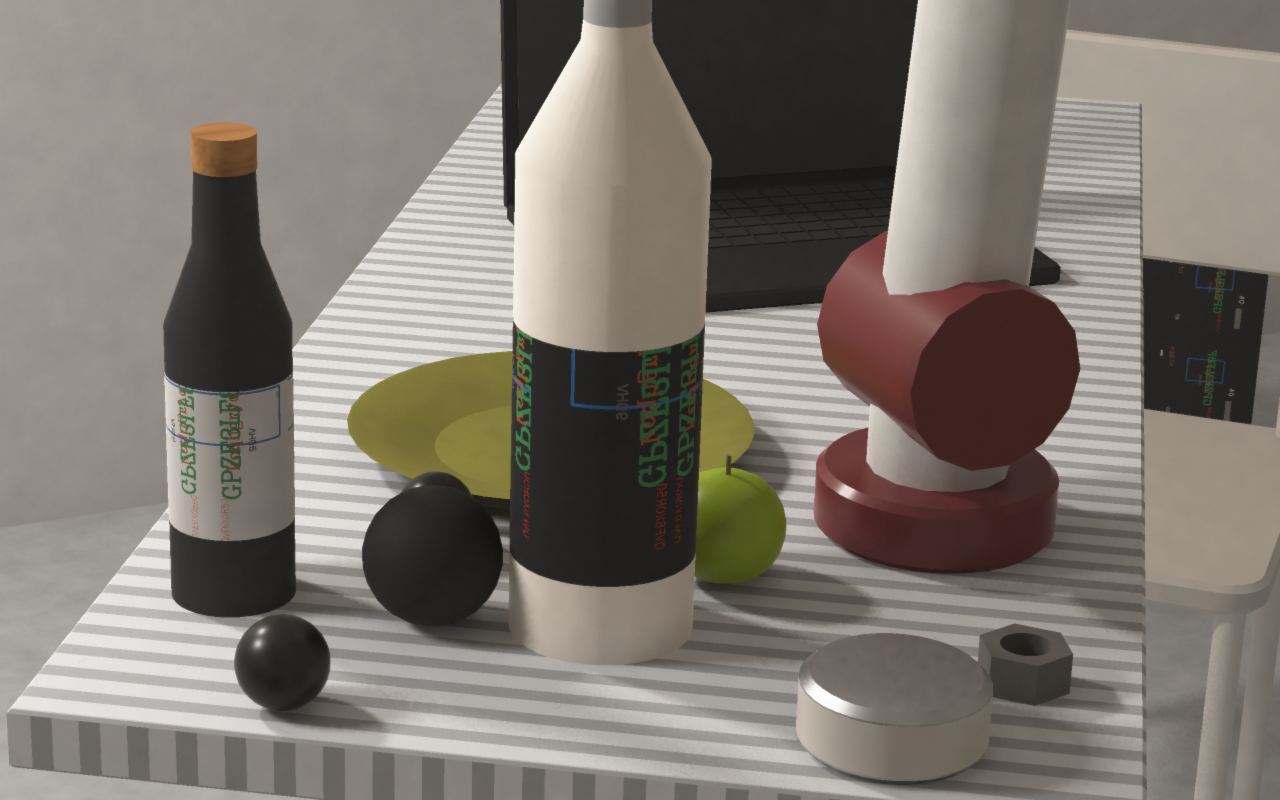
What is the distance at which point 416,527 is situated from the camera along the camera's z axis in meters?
1.352

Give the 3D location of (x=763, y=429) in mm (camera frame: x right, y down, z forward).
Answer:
(69, 17, 1634)

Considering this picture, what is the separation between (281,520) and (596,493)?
0.164 m

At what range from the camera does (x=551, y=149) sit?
4.203ft

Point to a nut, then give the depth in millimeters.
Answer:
(1026,663), 1323 millimeters

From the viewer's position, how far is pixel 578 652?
1353mm

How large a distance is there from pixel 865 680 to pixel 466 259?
69.3cm

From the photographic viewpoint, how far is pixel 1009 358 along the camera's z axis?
1.433 meters

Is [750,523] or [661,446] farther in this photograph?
[750,523]

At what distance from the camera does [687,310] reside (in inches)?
51.54

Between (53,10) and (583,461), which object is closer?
(583,461)

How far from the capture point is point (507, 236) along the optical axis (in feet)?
6.370

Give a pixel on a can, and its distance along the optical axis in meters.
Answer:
(894, 708), 1.246 meters

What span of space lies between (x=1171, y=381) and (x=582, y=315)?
2537mm

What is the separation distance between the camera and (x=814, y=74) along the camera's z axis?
2.015 meters

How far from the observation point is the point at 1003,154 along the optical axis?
140.9 cm

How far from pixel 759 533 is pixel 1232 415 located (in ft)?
7.951

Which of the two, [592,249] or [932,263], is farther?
[932,263]

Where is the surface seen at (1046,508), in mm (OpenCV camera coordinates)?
(205, 55, 1475)
